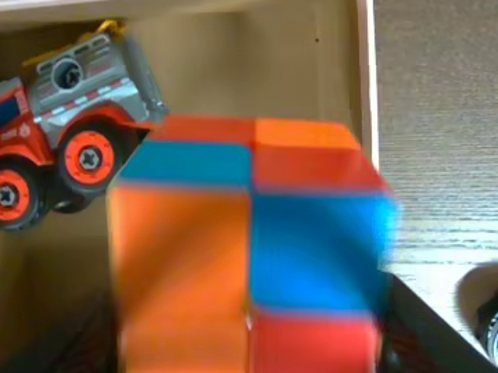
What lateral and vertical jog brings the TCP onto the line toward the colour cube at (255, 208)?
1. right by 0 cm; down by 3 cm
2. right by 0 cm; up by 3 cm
2. right by 0 cm; up by 3 cm
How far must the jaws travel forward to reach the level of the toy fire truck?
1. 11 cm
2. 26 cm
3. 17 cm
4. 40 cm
1. 11 cm
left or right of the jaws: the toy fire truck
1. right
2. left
2. left
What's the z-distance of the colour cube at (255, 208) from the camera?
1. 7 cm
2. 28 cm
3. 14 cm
1. 7 cm
